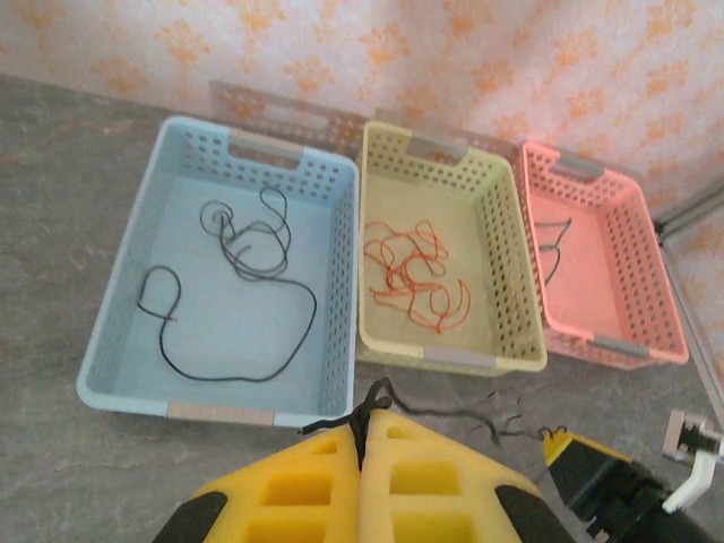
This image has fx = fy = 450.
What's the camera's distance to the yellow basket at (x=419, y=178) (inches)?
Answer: Somewhere near 24.3 inches.
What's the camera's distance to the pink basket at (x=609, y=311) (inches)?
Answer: Somewhere near 25.2 inches.
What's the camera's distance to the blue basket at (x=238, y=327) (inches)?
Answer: Somewhere near 18.0 inches.
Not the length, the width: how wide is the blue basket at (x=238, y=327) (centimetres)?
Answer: I'd put it at 21.0 centimetres.
